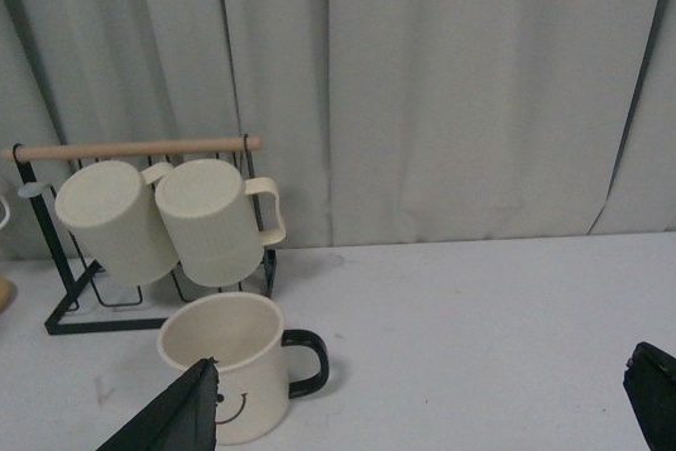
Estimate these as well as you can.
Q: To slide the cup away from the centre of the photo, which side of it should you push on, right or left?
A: right
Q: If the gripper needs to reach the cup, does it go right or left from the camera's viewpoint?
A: left
